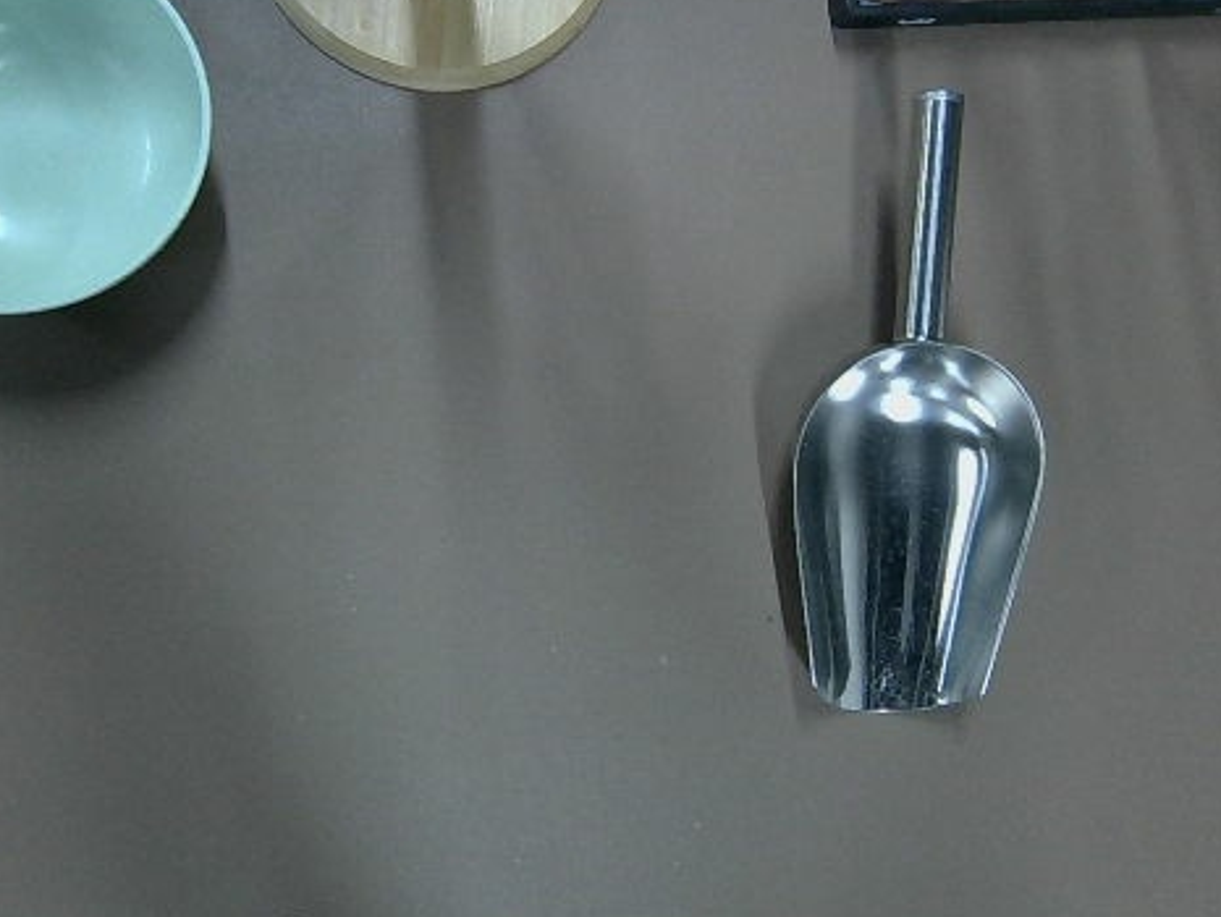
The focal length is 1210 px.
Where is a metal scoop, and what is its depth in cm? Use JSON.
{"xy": [918, 470], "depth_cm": 46.1}
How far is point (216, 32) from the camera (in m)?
0.476
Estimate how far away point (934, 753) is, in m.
0.479
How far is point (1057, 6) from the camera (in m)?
0.511
